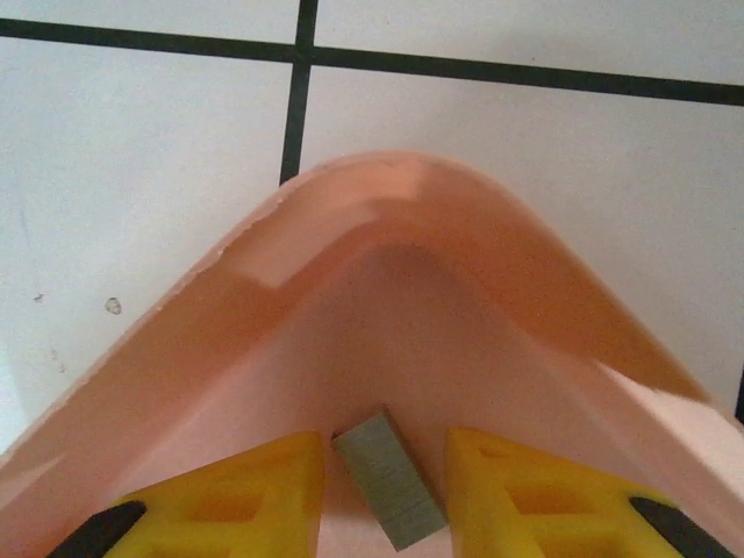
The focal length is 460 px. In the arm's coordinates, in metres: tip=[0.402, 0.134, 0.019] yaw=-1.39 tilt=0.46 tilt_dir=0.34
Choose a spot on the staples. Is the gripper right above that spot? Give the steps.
Staples: pixel (390, 494)
Spot straight below the gripper: (382, 448)
Gap right in the image ≈ 0.001 m
Gap up in the image ≈ -0.010 m
Image right, in the arm's axes = (cos(yaw), sin(yaw)) = (cos(-1.39), sin(-1.39)) = (0.180, -0.984)
Image up, in the arm's axes = (-sin(yaw), cos(yaw)) = (0.984, 0.180)
Move = gap right × image right + gap up × image up = 0.001 × (0.180, -0.984) + (-0.010) × (0.984, 0.180) = (-0.010, -0.003) m
Target = tip + move = (0.402, 0.134) + (-0.010, -0.003) = (0.392, 0.131) m
Length of the move = √((-0.010)² + (-0.003)²) = 0.010 m
Lined up (within 0.02 m)? 0.010 < 0.02, so yes
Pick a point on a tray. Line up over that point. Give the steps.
Tray: pixel (395, 204)
Spot straight below the gripper: (382, 448)
Gap right in the image ≈ 0.004 m
Gap up in the image ≈ 0.051 m
Image right, in the arm's axes = (cos(yaw), sin(yaw)) = (cos(-1.39), sin(-1.39)) = (0.180, -0.984)
Image up, in the arm's axes = (-sin(yaw), cos(yaw)) = (0.984, 0.180)
Move = gap right × image right + gap up × image up = 0.004 × (0.180, -0.984) + 0.051 × (0.984, 0.180) = (0.051, 0.005) m
Target = tip + move = (0.402, 0.134) + (0.051, 0.005) = (0.453, 0.139) m
Length of the move = √(0.051² + 0.005²) = 0.051 m
Lined up before moving (within 0.02 m)? 0.051 ≥ 0.02, so no
